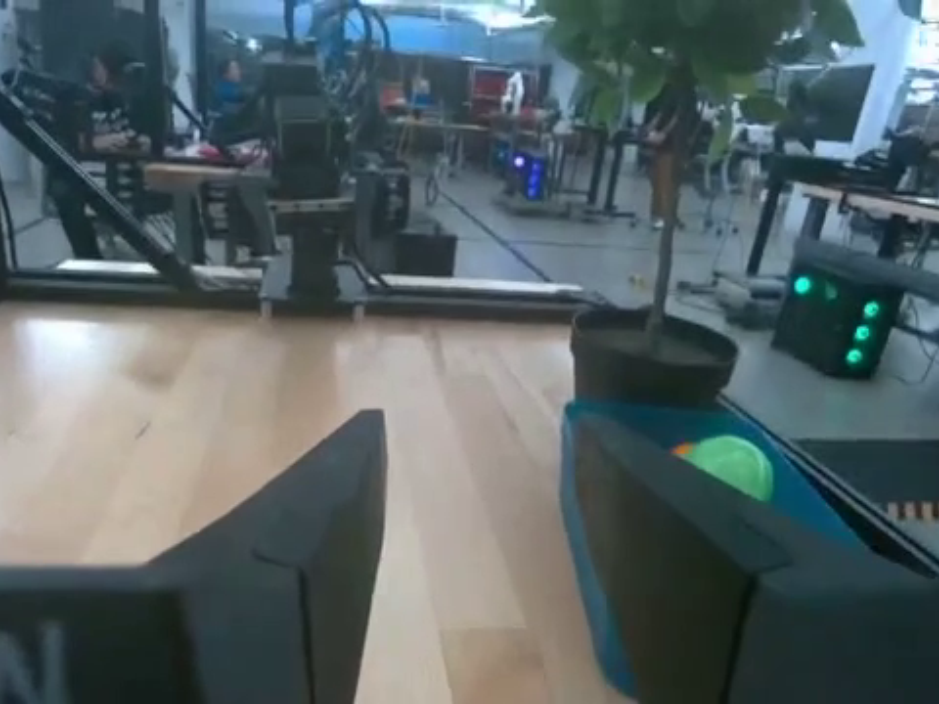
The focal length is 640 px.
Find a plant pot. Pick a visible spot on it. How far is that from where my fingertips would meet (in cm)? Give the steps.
Where the fingertips would meet: pixel (477, 457), depth: about 10.9 cm
Plant pot: pixel (677, 378), depth: about 42.1 cm
Ahead = object depth - fingertip depth = 42.1 - 10.9 = 31.2 cm
Right of the fingertips: about 16.4 cm
Down from the fingertips: about 0.1 cm
Distance = sqrt(ahead^2 + right^2 + down^2) = sqrt(31.2^2 + 16.4^2 + 0.1^2) = 35.2 cm
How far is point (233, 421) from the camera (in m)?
0.499
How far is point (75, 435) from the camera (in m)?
0.460
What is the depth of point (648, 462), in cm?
8.4
